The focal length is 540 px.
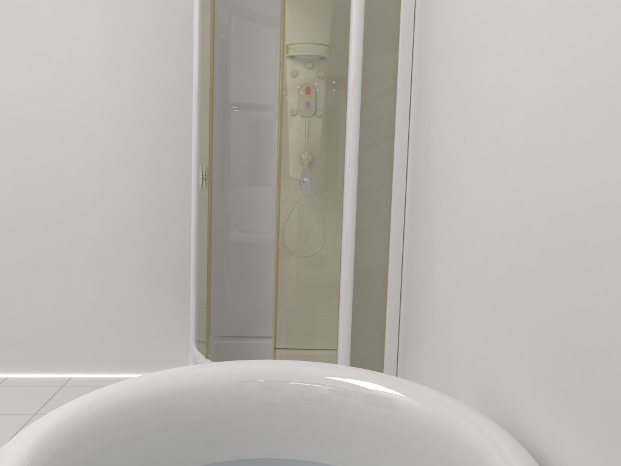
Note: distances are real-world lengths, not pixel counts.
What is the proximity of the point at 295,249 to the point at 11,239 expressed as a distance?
1.72 metres

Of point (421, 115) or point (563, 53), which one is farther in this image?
point (421, 115)

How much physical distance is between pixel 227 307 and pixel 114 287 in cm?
62

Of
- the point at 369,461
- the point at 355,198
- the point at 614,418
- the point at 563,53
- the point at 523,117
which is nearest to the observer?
the point at 614,418

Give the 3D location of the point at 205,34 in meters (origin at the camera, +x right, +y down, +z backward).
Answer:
(-0.46, -0.87, -2.36)

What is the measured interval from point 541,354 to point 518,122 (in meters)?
0.50

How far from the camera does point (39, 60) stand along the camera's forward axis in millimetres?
2803

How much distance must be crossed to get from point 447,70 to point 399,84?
41 cm

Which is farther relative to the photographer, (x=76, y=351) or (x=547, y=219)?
(x=76, y=351)

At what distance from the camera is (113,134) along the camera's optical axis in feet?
9.42

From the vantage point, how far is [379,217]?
6.98 feet

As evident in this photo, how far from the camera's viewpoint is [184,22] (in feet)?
9.33

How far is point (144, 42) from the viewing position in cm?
284

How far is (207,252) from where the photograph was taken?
7.81 feet

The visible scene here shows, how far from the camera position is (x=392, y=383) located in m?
1.28

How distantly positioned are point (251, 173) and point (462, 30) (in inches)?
62.3

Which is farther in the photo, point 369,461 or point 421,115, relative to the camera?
point 421,115

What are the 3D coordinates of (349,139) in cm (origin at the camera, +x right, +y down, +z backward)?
(15, -36, -205)

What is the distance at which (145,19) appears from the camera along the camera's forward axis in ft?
9.27

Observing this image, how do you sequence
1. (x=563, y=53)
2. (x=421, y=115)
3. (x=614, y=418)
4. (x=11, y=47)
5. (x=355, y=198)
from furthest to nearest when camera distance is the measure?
(x=11, y=47) → (x=355, y=198) → (x=421, y=115) → (x=563, y=53) → (x=614, y=418)

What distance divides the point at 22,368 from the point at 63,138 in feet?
4.20

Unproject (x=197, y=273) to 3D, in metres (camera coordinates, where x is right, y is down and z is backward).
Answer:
(-0.54, 0.19, -2.55)

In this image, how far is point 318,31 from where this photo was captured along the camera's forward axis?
2.03 metres
